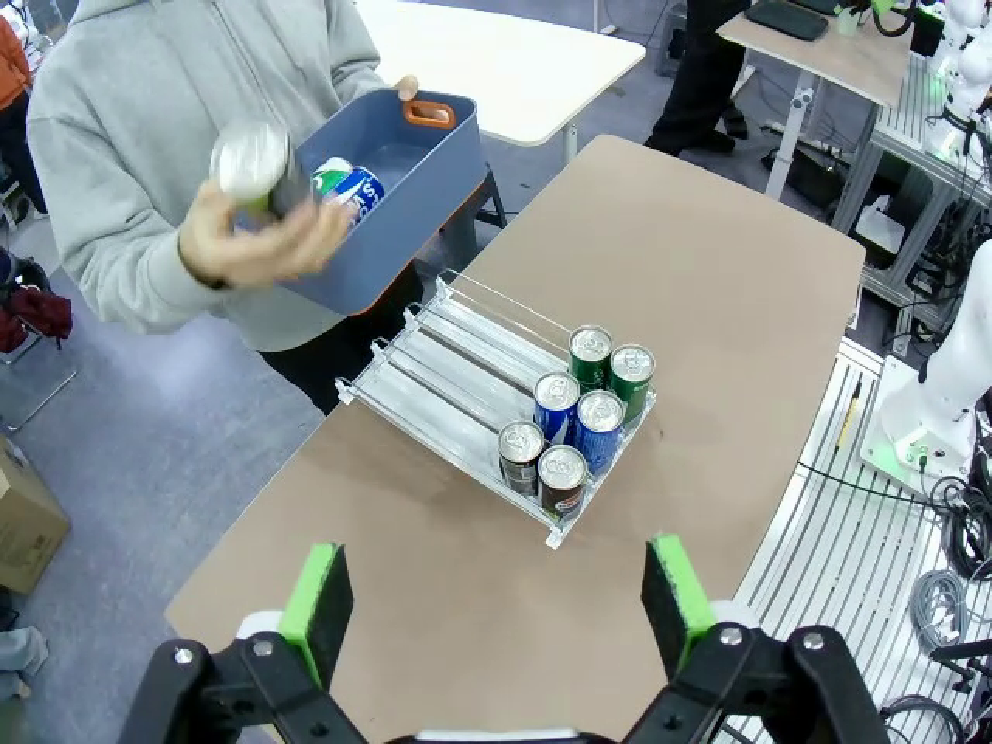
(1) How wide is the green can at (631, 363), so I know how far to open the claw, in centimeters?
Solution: ~4.5 centimeters
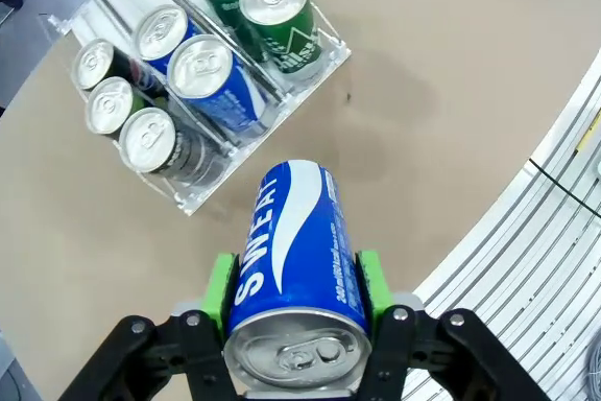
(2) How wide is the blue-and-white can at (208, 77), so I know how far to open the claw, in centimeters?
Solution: ~4.5 centimeters
